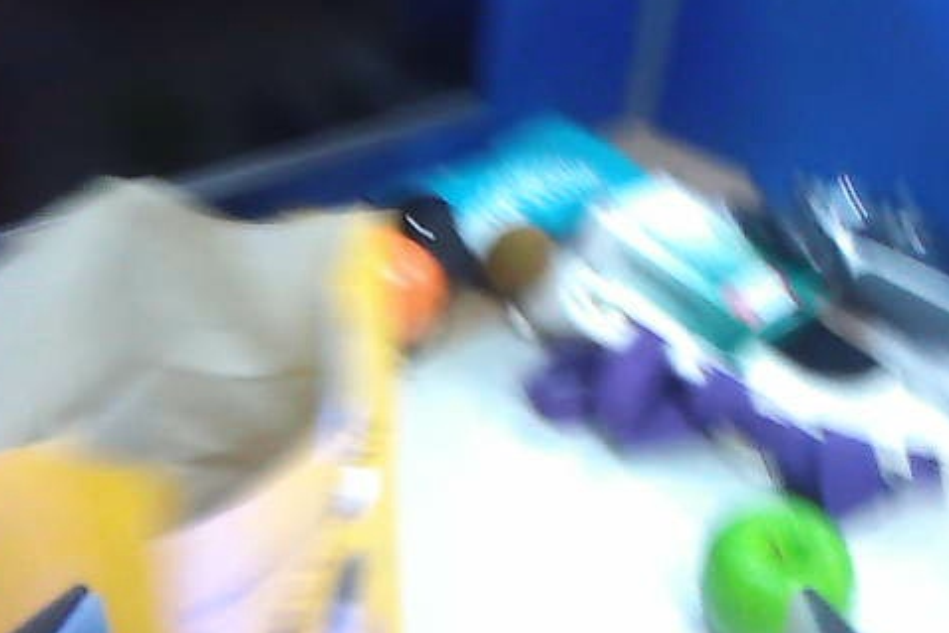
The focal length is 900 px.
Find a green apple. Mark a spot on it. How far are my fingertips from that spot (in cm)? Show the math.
Where the fingertips would meet: pixel (441, 601), depth ≈ 9.5 cm
Green apple: pixel (779, 550), depth ≈ 46.1 cm
Forward = object depth - fingertip depth = 46.1 - 9.5 = 36.6 cm
Right of the fingertips ≈ 13.6 cm
Down from the fingertips ≈ 12.0 cm
Total distance = √(forward² + right² + down²) = √(36.6² + 13.6² + 12.0²) = 40.8 cm
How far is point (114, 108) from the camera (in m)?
0.459
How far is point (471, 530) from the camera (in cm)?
53.8
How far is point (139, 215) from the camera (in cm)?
28.4
